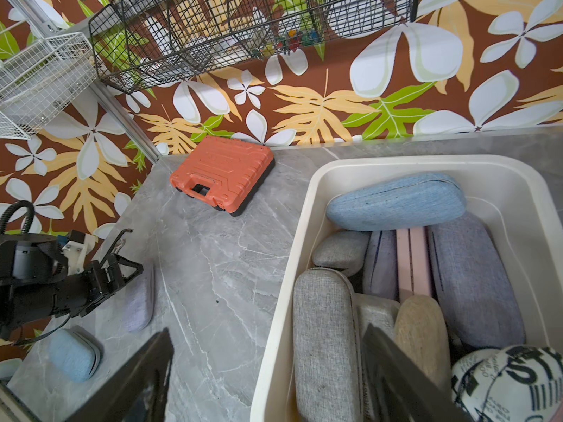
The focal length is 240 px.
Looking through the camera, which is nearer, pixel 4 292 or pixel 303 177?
pixel 4 292

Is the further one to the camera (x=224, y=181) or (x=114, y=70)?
(x=114, y=70)

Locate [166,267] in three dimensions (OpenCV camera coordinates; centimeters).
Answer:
(-28.1, 12.9, 55.2)

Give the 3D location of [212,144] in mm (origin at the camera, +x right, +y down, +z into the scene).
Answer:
(-211, -186, 690)

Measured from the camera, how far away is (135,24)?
0.505m

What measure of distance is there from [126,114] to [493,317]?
98.3 centimetres

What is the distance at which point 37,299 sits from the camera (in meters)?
0.325

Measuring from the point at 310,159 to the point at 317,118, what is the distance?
0.097 meters

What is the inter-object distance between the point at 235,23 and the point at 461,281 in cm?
54.7

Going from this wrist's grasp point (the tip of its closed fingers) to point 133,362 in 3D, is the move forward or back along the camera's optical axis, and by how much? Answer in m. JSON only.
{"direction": "back", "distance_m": 0.022}

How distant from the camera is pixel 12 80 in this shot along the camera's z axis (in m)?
0.488

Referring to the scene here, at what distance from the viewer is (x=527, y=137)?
0.486 metres

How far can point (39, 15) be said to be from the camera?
542 mm

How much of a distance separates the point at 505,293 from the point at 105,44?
88.1cm

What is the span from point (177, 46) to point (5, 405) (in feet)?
2.771

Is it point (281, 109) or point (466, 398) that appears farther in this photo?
point (281, 109)

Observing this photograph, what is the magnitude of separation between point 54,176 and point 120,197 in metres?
0.197

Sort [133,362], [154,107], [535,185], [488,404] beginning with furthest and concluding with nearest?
[154,107], [535,185], [488,404], [133,362]

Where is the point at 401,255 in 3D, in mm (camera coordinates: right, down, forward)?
(144, 51, 305)

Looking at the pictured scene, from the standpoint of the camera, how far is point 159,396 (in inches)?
3.30

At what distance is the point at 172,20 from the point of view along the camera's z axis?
0.490 meters

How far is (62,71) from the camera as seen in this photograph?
0.487 meters

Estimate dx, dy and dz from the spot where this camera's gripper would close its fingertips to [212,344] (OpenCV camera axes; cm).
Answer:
(-12.0, 17.8, 33.0)

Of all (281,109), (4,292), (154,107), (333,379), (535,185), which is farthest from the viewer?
(154,107)

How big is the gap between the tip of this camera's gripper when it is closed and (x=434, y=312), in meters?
0.179

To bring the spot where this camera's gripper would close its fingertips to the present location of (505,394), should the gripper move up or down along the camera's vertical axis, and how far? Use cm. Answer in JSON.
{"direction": "down", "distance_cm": 5.7}

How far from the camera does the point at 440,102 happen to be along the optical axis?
1.694ft
